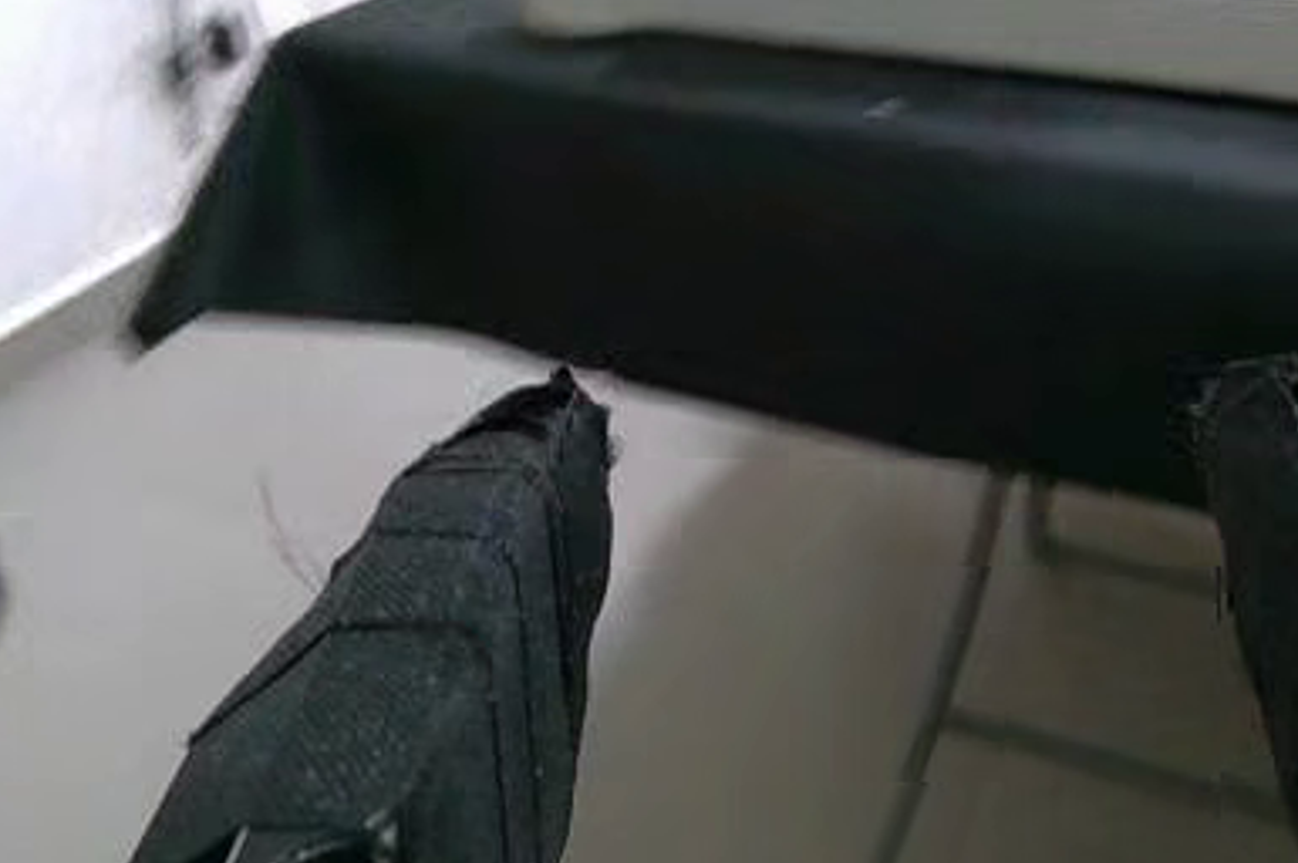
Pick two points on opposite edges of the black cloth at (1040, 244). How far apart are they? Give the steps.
True size ≈ 12.4 cm
Opposite edges: (1002, 466), (1069, 84)
Size in pixels = √((1069 - 1002)² + (466 - 84)²) = 388 px
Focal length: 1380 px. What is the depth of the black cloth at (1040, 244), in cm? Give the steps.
Depth = focal length × true size / size in pixels = 1380 × 12.4 / 388 = 44.1 cm
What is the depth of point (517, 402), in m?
0.10
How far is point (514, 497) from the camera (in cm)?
8.2
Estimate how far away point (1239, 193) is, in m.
0.38
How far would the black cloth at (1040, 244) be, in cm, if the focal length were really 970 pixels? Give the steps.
Depth = focal length × true size / size in pixels = 970 × 12.4 / 388 = 31.0 cm
